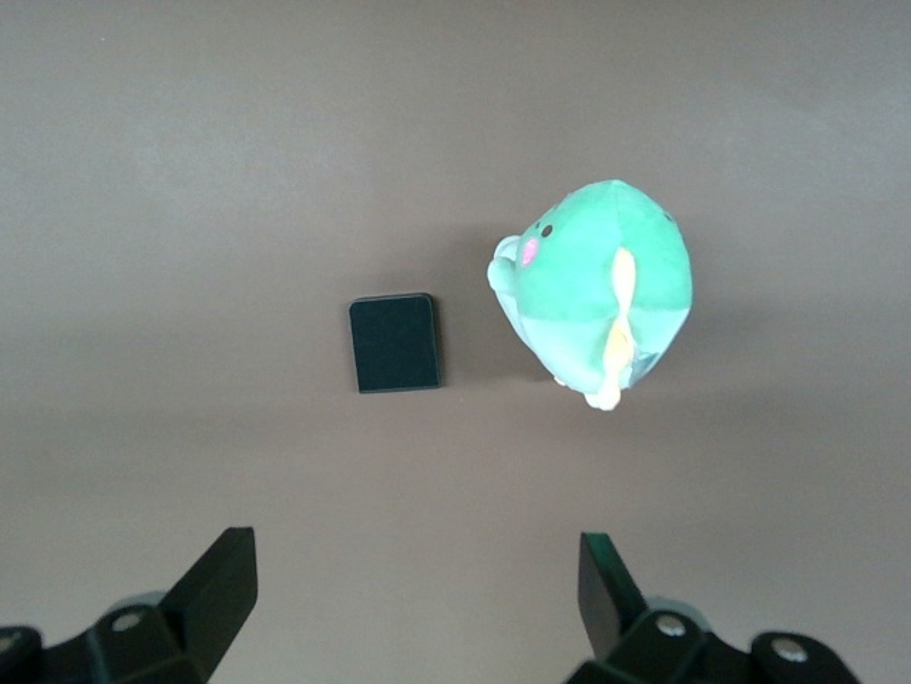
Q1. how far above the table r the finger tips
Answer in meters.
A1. I'd estimate 0.327 m.

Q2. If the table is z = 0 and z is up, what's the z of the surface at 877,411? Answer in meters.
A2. Its height is 0.000 m.

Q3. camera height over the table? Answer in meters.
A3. It's 0.475 m up.

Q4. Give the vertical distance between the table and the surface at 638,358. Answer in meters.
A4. Its height is 0.177 m.

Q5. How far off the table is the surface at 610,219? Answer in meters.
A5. It's 0.168 m up.

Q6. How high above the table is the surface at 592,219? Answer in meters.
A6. It's 0.165 m up.

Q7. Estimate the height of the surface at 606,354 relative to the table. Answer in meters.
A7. It's 0.179 m up.

